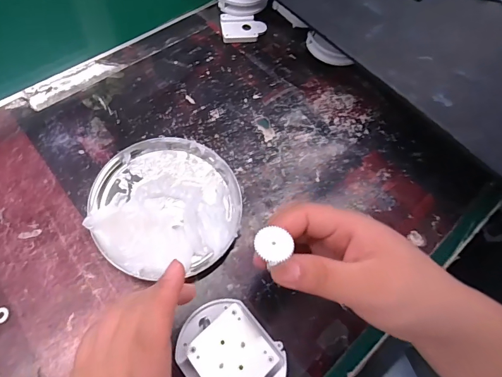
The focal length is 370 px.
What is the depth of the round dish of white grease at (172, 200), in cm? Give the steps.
Edges: (86, 208), (242, 208)
Real span: about 13.4 cm
Apparent span = 242 - 86 = 156 px
Distance = focal length * real span / apparent span = 370 * 13.4 / 156 = 31.8 cm
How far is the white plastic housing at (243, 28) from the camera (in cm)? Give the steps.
Edges: (220, 28), (267, 28)
Real span: about 5.8 cm
Apparent span = 267 - 220 = 47 px
Distance = focal length * real span / apparent span = 370 * 5.8 / 47 = 45.7 cm
